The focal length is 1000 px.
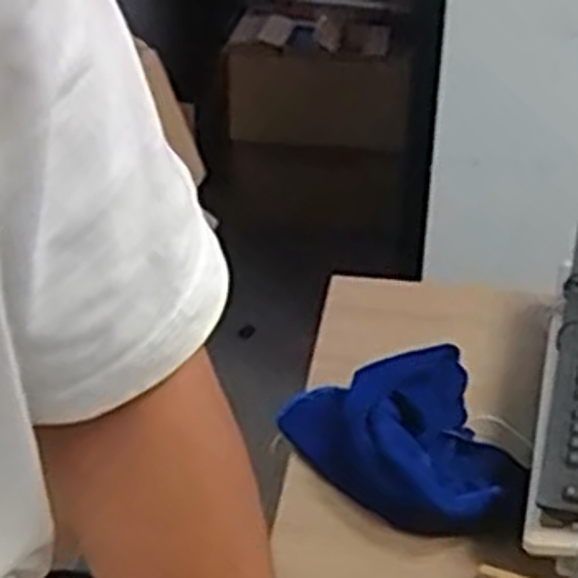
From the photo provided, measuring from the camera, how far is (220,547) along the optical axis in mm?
404

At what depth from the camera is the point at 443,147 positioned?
197.9 centimetres

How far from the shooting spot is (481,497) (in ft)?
2.618

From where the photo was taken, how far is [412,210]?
2229 mm

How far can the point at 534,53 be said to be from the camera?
181.0cm

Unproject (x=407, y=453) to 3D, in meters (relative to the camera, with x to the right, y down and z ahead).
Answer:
(0.100, 0.139, 0.833)

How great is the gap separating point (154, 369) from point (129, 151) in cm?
8.2

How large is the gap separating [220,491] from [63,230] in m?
0.133

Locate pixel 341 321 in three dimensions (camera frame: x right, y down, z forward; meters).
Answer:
(0.059, 0.036, 1.107)

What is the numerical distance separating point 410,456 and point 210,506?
447 mm

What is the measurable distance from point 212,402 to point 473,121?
1.608 meters

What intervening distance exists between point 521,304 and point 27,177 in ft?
2.799

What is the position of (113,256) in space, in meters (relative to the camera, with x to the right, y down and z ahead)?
(-0.060, -0.010, 0.363)

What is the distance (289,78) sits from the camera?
2568mm

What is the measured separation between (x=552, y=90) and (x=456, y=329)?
35.13 inches

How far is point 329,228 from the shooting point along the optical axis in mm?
2303

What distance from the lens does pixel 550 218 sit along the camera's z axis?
1978 millimetres

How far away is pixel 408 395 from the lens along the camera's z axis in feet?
2.955
